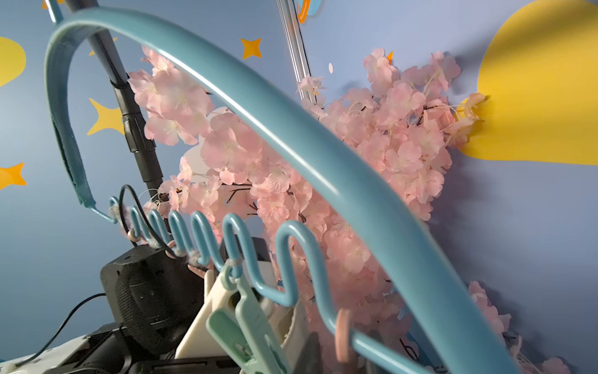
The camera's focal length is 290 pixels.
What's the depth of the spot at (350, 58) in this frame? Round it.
21 inches
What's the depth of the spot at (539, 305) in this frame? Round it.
11 inches
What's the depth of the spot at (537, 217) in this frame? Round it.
10 inches
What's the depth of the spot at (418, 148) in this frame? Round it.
11 inches
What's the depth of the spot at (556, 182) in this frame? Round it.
9 inches
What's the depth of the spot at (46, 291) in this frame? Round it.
28 inches
